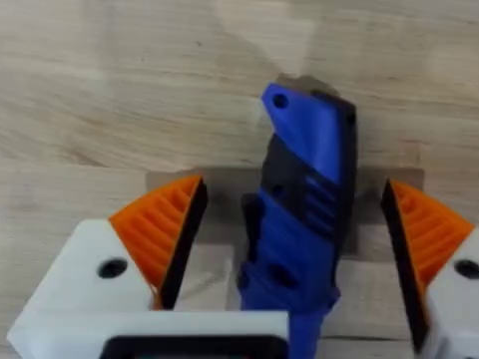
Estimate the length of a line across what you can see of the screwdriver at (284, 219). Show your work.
Actual size ≈ 5.6 cm
Opposite edges: (246, 214), (347, 229)
Size in the image = sqrt((347 - 246)^2 + (229 - 214)^2) = 102 px
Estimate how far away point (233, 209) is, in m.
0.210
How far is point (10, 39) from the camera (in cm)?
18.5
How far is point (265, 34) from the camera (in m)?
0.185
